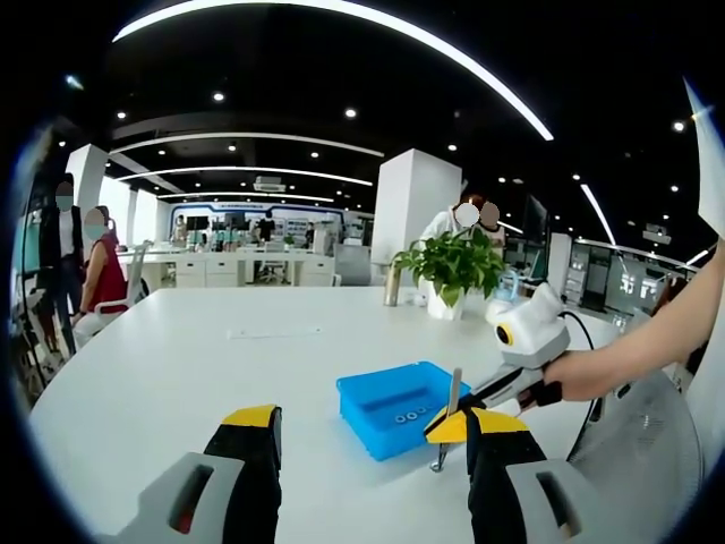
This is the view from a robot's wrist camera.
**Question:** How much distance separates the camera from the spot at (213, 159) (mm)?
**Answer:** 3167 mm

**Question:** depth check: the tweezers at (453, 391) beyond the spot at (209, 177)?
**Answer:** No

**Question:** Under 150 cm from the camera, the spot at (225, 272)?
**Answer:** No

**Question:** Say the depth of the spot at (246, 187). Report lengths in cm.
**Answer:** 456 cm

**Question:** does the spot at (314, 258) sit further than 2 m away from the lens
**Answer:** Yes

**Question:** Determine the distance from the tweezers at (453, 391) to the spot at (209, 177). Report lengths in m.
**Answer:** 5.99 m

